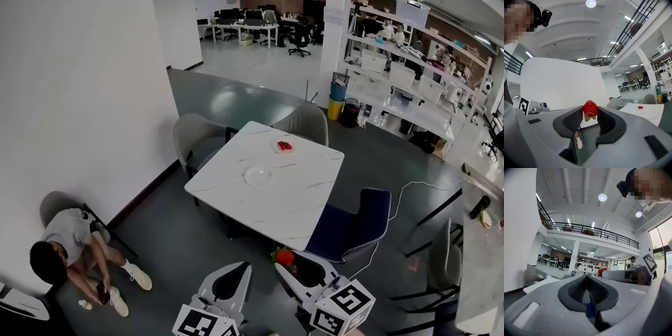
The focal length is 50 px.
Query: Tell me the distance from the viewpoint to the red strawberry @ <590, 108>. Reply in plain English.
Result: I'd estimate 0.10m.
Query: Give the depth of the point at <566, 41> relative to the camera. Reply in plain English.
Result: Looks like 3.37m.
Query: In terms of distance from the camera, by what margin does the point at <592, 47> exceed the point at <592, 75>? Reply in plain English.
Result: About 2.91m.
